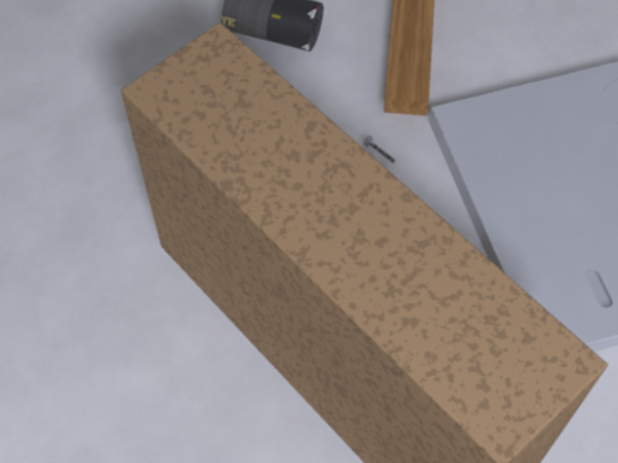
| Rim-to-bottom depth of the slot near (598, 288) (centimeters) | 0.4 |
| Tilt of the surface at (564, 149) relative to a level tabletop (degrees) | 0 |
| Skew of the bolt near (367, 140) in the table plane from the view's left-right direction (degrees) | 44 |
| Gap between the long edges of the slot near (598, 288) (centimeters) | 0.8 |
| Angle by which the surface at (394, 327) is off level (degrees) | 0 |
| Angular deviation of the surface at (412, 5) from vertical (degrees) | 90 |
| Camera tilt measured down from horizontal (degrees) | 61 |
